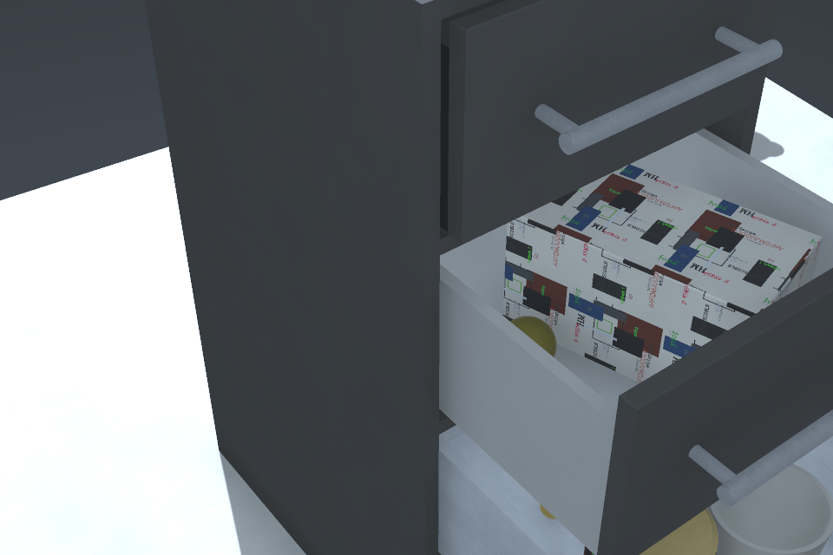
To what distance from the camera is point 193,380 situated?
1.165 meters

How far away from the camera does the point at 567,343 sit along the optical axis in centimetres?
76.8

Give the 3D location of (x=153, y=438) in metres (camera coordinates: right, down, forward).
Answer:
(-0.238, 0.145, 1.108)

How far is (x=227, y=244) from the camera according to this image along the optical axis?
868mm

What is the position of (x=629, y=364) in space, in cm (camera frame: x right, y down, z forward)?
(12.9, 5.3, 74.4)

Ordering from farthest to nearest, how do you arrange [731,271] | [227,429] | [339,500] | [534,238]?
[227,429]
[339,500]
[534,238]
[731,271]

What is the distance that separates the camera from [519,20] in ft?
1.877

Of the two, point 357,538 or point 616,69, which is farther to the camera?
point 357,538

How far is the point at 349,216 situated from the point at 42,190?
81.5cm

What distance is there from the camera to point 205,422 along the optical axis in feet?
3.682

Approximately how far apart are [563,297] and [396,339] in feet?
0.370

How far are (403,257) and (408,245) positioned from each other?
1.2 centimetres

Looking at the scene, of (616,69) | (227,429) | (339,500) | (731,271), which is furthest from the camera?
(227,429)

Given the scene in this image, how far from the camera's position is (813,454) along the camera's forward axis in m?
0.811

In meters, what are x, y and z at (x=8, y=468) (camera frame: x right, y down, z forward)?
(-0.360, 0.169, 1.082)

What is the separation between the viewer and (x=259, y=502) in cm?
105.0

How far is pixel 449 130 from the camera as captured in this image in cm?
59.9

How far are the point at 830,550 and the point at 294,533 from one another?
424mm

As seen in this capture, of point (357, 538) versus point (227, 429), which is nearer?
point (357, 538)

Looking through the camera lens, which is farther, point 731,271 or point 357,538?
point 357,538

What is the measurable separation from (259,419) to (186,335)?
274 mm

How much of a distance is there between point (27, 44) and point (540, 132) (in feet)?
10.101

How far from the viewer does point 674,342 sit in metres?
0.711
